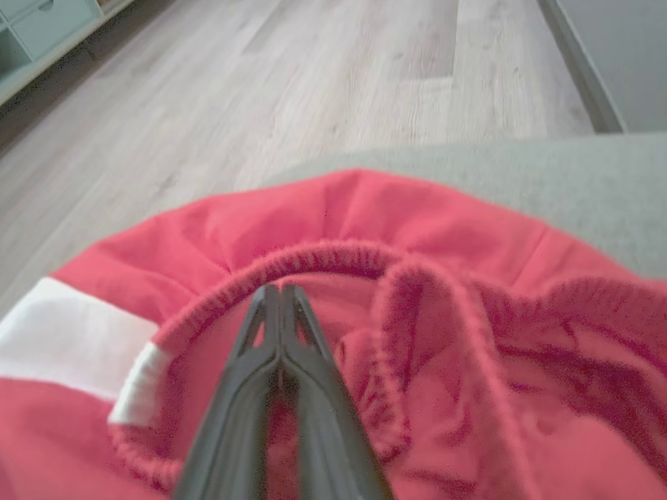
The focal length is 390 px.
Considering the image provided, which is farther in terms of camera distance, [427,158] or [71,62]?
[71,62]

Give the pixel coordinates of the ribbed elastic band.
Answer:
[326,253]

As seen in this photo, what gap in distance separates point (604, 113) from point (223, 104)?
3.044 ft

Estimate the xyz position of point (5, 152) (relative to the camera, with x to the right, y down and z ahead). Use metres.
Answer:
(-1.216, -0.369, 1.268)

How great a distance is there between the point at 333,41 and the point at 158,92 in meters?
0.632

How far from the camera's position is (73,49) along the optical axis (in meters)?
1.796

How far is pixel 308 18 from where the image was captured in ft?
4.817

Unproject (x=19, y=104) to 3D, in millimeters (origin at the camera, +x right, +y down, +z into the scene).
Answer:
(-1435, -679, 1575)

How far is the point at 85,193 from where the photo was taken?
98.7 centimetres

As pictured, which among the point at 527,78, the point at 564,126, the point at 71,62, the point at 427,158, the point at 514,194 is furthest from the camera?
the point at 71,62

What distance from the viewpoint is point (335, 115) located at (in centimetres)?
99.4

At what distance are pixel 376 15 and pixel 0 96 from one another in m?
1.350

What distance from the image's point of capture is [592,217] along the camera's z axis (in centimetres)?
19.6

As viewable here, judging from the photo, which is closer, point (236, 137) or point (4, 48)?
point (236, 137)

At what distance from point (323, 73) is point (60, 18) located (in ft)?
3.813

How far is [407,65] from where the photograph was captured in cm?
109.1

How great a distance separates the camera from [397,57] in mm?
1126

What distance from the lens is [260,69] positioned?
4.144ft
